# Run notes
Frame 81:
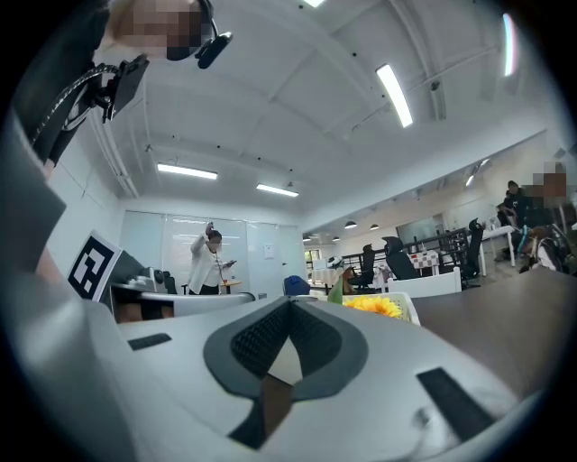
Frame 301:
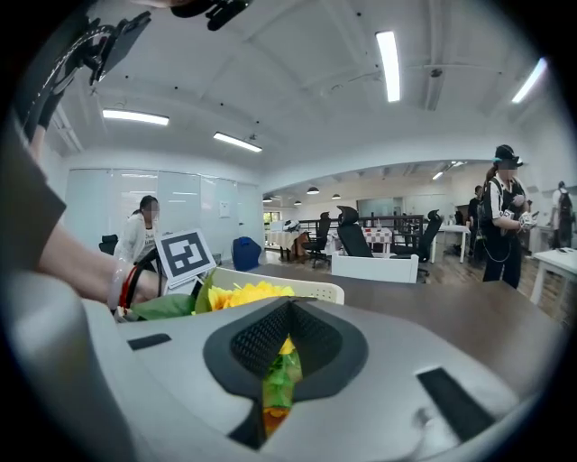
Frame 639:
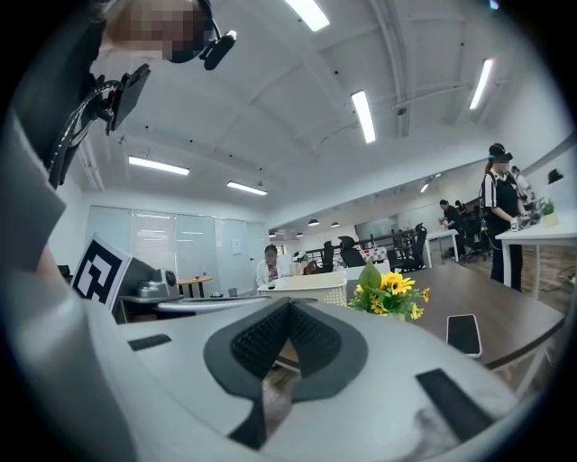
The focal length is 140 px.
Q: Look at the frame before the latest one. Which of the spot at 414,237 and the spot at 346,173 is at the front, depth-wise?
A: The spot at 414,237 is closer.
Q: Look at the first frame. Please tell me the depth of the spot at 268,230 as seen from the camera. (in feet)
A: 14.4ft.
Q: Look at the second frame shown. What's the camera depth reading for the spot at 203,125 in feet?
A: Roughly 8.5ft.
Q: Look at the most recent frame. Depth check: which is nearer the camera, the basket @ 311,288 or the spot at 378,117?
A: The basket @ 311,288 is closer.
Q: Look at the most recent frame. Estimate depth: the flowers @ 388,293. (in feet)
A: Maybe 0.8ft.
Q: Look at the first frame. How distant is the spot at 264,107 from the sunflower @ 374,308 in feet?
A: About 10.2ft.
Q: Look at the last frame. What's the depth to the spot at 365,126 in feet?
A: About 5.8ft from the camera.
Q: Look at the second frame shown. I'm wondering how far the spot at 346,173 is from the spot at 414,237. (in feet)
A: Straight line: 7.3ft.
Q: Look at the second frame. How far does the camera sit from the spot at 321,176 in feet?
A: Somewhere near 11.5ft.
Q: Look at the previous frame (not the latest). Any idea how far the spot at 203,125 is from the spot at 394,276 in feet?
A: It's about 14.4ft.
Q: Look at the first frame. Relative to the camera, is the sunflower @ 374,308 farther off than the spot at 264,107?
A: No
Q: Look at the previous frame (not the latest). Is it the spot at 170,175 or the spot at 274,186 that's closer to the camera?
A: The spot at 170,175 is in front.
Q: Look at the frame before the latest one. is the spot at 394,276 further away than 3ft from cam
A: No
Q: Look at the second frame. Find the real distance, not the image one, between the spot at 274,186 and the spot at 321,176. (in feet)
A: I'd say 5.6ft.
